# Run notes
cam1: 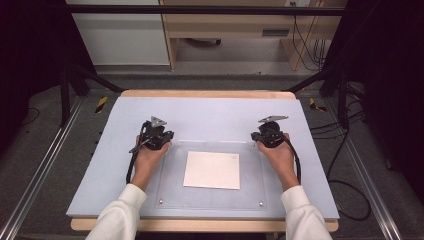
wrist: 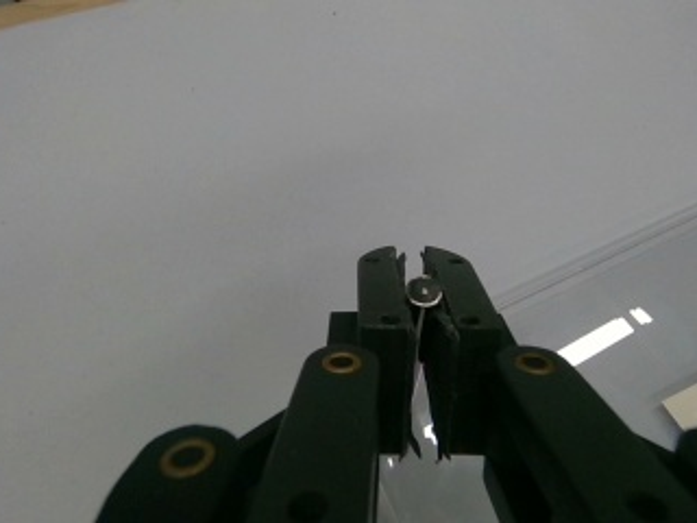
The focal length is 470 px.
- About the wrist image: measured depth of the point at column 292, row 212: 0.173 meters
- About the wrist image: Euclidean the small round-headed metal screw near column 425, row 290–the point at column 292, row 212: 0.093 meters
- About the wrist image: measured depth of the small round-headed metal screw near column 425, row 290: 0.090 meters
